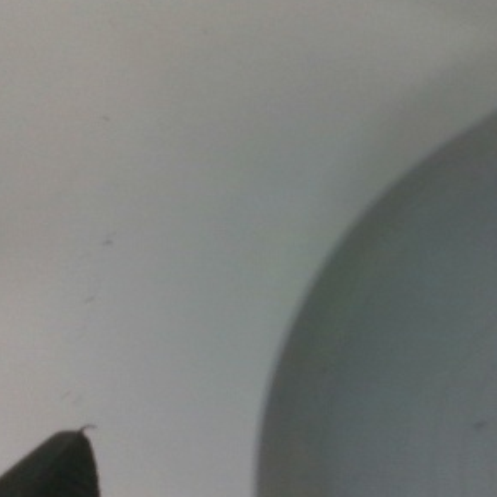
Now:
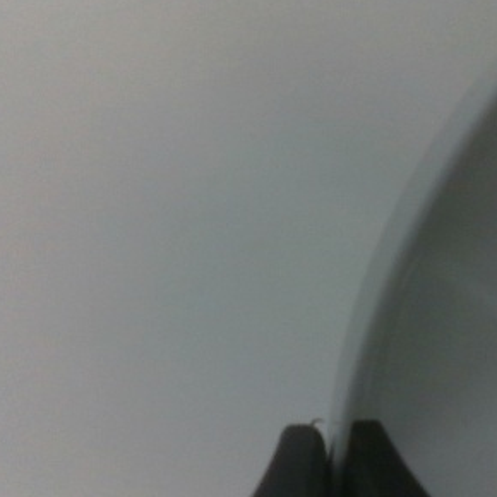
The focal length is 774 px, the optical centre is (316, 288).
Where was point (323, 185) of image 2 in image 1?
out of view
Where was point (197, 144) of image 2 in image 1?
out of view
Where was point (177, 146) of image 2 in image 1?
out of view
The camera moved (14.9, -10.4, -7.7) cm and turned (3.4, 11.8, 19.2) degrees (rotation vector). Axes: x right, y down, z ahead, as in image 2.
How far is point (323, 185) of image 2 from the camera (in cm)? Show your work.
Same point in image 1: out of view, so can't triangulate
Estimated depth ≈ 29.5 cm
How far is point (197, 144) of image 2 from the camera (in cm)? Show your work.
Same point in image 1: out of view, so can't triangulate
Estimated depth ≈ 28.5 cm
